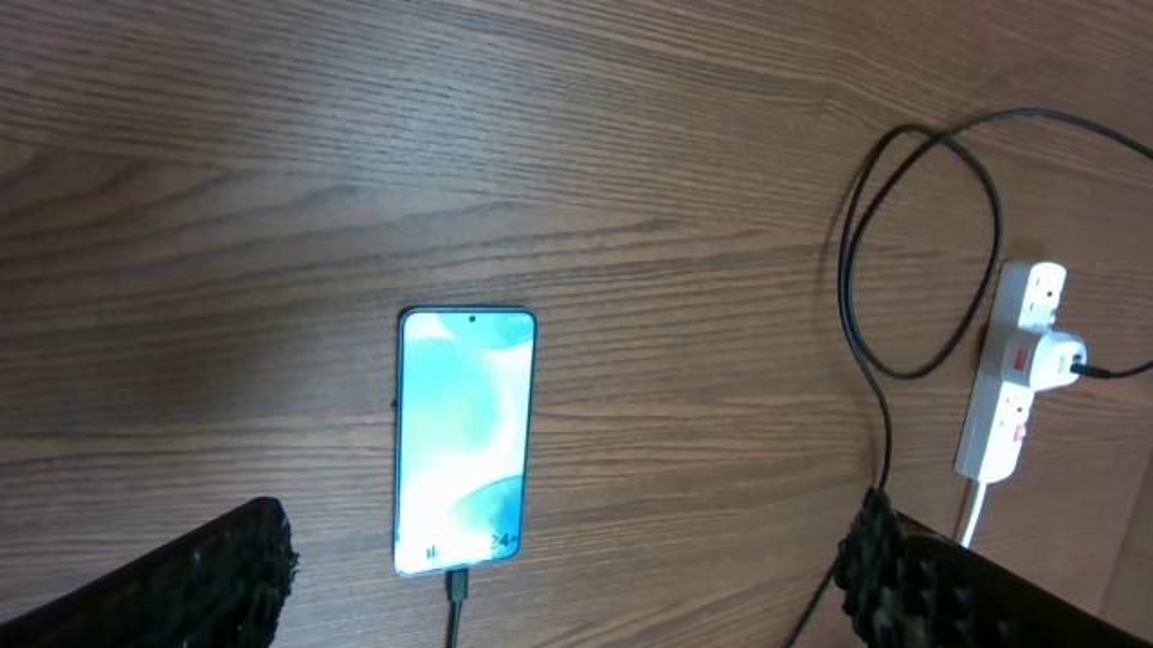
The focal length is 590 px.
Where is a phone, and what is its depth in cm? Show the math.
Position in the image: (465, 353)
Edge pixels: (397, 440), (527, 443)
Size in pixels = √((527 − 397)² + (443 − 440)²) = 130 px
Actual size ≈ 7.4 cm
Depth = focal length × actual size ÷ size in pixels = 590 × 7.4 ÷ 130 = 33.6 cm
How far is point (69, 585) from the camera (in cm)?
27.5
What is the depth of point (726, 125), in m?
0.365
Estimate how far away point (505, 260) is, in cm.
32.6
